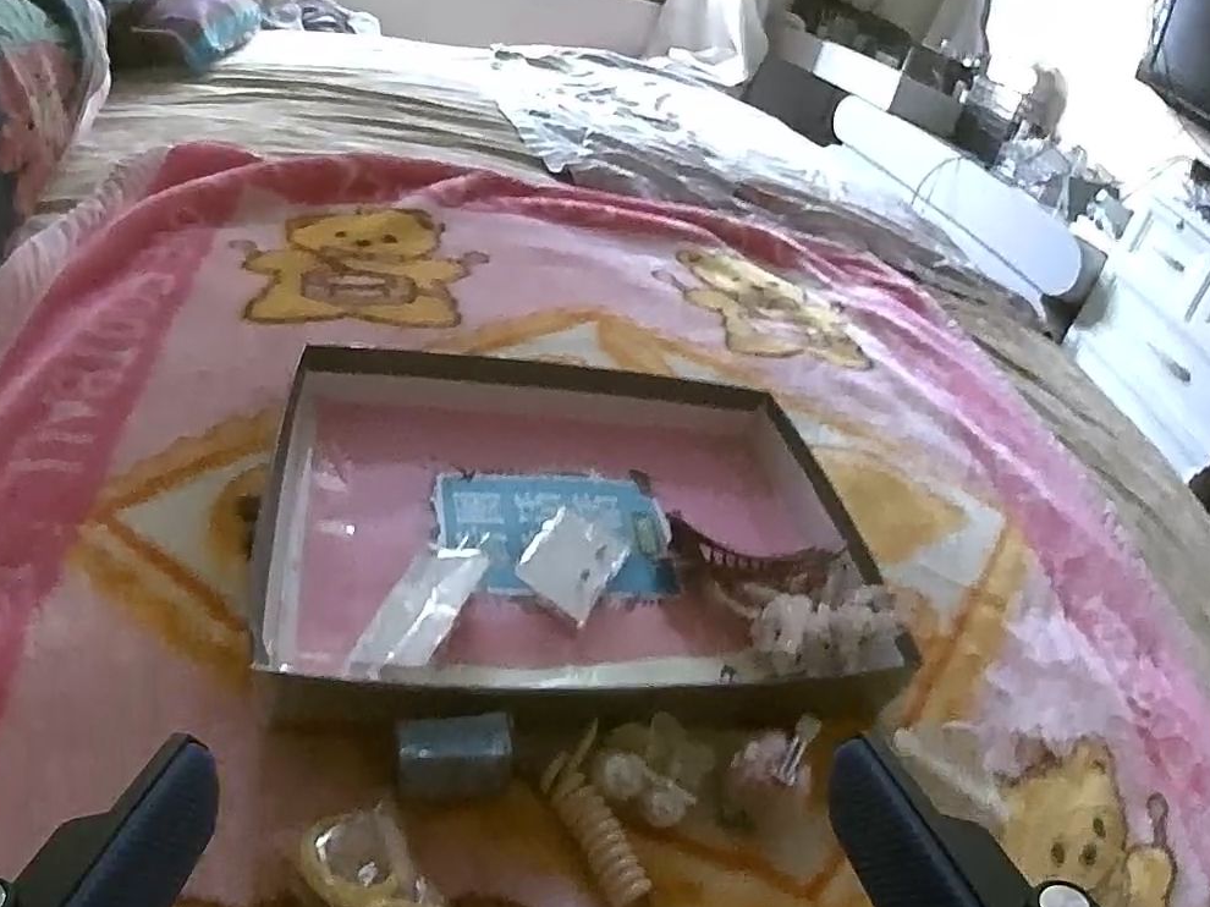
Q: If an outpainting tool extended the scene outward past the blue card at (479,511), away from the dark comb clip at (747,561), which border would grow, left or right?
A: left
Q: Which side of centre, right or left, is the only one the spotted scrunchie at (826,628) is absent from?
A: left
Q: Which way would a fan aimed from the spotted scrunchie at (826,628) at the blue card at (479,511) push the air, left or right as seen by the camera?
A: left
